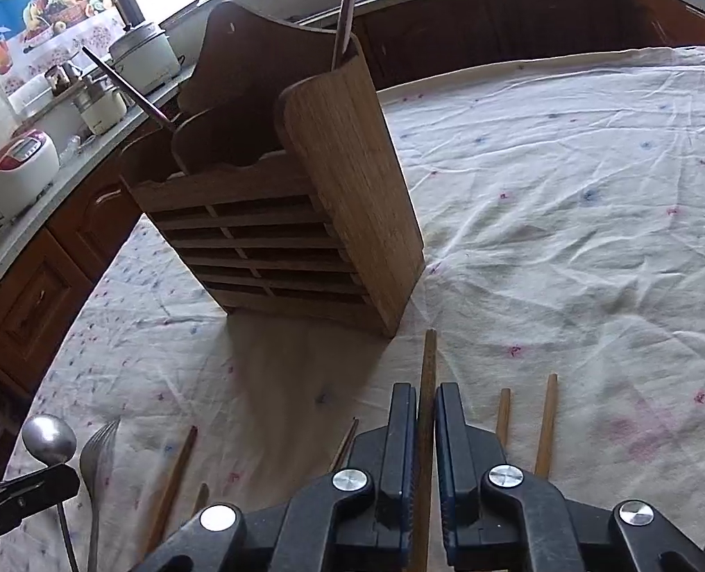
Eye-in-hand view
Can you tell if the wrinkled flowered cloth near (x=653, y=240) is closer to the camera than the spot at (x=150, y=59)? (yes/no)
yes
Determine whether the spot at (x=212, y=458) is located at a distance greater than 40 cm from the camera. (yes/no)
no
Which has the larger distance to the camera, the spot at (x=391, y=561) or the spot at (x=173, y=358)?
My answer is the spot at (x=173, y=358).
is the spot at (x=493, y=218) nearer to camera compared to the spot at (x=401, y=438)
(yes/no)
no
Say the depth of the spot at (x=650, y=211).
Roughly 21.2 cm from the viewpoint.
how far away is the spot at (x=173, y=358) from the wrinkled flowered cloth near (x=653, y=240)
Around 32.9 cm, point to point.
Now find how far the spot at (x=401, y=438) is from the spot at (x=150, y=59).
It comes to 192.4 cm.
